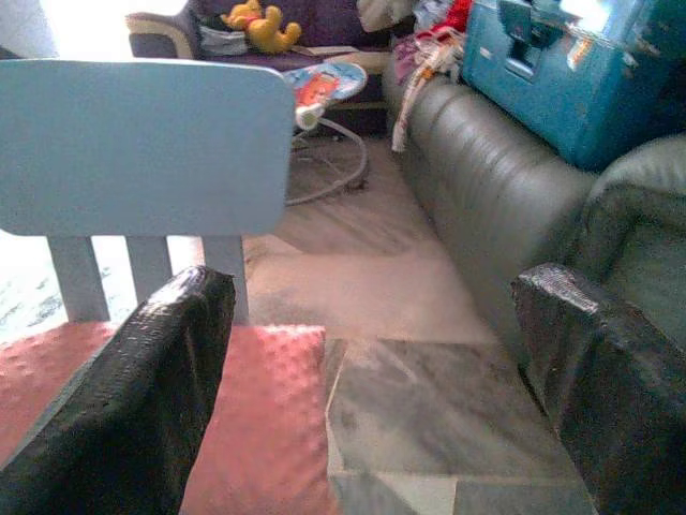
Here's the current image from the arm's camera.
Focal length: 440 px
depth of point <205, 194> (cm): 49.6
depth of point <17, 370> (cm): 45.9
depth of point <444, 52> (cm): 121.8
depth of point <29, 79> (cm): 44.2
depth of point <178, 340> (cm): 7.0
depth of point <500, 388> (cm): 91.0
